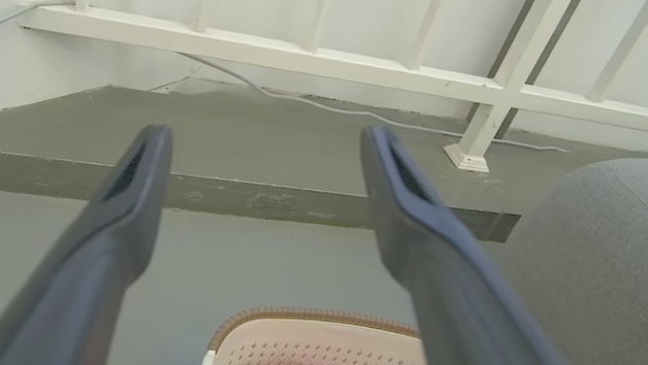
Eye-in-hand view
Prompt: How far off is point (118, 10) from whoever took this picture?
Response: approx. 77.6cm

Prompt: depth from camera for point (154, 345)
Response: approx. 58.9cm

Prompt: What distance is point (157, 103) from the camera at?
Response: approx. 86.9cm

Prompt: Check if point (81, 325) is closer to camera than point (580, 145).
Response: yes

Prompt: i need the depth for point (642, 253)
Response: approx. 55.3cm

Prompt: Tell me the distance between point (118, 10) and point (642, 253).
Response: approx. 81.9cm

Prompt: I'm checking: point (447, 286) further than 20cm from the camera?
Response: no

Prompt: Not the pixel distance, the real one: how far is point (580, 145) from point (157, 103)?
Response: approx. 104.0cm

